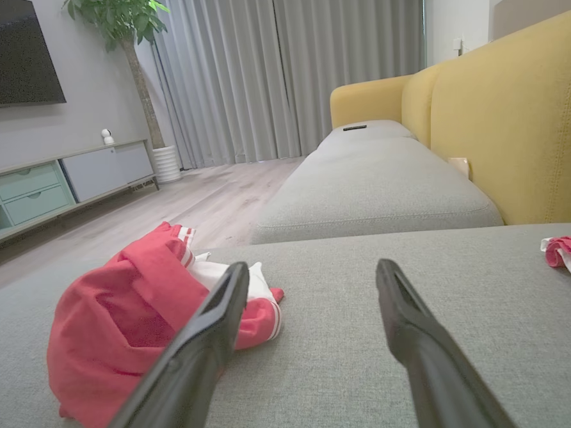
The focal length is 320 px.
<question>Estimate the extra distance from the camera to pixel (119, 107) compared with pixel (61, 45). Use mm. Roughly is fine.</question>
<answer>594 mm</answer>
<question>Which one is closer up, pixel (338, 183) or pixel (215, 188)?</question>
<answer>pixel (338, 183)</answer>
<question>Work out how far pixel (497, 115) is from the camera's viewpoint. Use mm. Roughly is fine.</question>
<answer>706 mm</answer>
